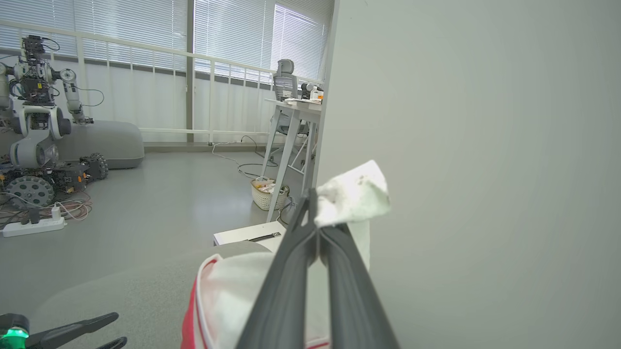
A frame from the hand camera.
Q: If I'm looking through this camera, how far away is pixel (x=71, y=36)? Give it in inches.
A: 81.2 inches.
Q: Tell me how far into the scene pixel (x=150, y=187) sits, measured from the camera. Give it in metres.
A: 1.897 metres.
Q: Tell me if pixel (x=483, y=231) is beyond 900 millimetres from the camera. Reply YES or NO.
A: NO.
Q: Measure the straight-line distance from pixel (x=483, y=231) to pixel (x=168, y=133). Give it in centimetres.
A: 313.0 centimetres.
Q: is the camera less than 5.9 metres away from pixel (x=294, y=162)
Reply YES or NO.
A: YES.
